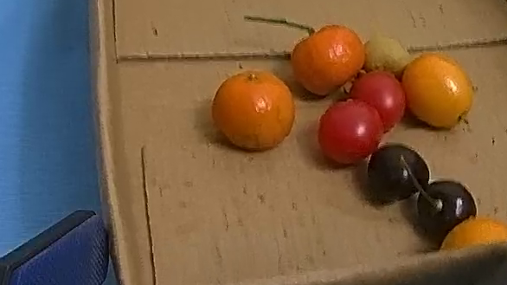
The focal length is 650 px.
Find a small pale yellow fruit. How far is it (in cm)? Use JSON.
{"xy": [387, 54], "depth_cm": 35.5}
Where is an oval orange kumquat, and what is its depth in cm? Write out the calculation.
Pixel: (439, 91)
Opposite edges: (401, 73), (471, 108)
Apparent size = √((471 − 401)² + (108 − 73)²) = 78 px
Real size ≈ 4.2 cm
Distance = focal length × real size ÷ apparent size = 650 × 4.2 ÷ 78 = 35.0 cm
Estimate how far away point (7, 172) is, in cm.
30.2
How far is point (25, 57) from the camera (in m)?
0.37
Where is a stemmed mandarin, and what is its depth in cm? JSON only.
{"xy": [328, 57], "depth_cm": 34.0}
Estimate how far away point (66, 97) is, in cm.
35.0
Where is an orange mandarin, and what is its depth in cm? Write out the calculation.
Pixel: (253, 109)
Opposite edges: (209, 111), (295, 111)
Apparent size = 295 − 209 = 86 px
Real size ≈ 4.1 cm
Distance = focal length × real size ÷ apparent size = 650 × 4.1 ÷ 86 = 31.0 cm
